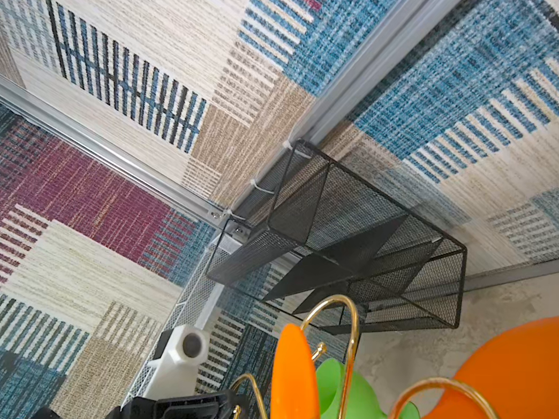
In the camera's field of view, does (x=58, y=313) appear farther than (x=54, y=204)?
No

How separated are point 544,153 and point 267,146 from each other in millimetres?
365

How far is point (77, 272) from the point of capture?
0.698m

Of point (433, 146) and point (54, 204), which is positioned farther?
point (54, 204)

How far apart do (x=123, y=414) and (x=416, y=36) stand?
361 mm

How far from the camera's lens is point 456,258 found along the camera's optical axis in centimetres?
52.4

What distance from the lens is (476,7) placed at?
1.020 ft

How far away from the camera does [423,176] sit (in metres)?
0.490

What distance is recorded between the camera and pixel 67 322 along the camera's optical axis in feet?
2.180

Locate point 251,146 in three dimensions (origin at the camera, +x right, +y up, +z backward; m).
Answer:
(-0.039, 0.089, -0.585)

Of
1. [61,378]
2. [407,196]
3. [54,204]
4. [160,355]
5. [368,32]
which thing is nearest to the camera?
[160,355]

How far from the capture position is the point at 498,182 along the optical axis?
17.37 inches

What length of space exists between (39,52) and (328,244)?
555 millimetres

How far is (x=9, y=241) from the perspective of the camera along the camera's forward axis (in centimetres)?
67.4

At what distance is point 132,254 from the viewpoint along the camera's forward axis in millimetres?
744

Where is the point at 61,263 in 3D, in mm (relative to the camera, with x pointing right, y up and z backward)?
(-388, -96, -693)

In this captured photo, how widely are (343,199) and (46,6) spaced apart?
1.528ft

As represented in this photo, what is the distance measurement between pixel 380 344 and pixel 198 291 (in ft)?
1.258

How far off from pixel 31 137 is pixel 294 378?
0.809 m

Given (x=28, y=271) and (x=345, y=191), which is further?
(x=28, y=271)

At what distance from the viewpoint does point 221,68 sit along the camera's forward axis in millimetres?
478

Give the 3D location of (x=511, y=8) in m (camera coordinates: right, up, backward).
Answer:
(0.197, 0.158, -0.300)

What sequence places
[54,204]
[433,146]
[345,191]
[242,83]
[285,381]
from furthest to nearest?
[54,204] → [345,191] → [242,83] → [433,146] → [285,381]
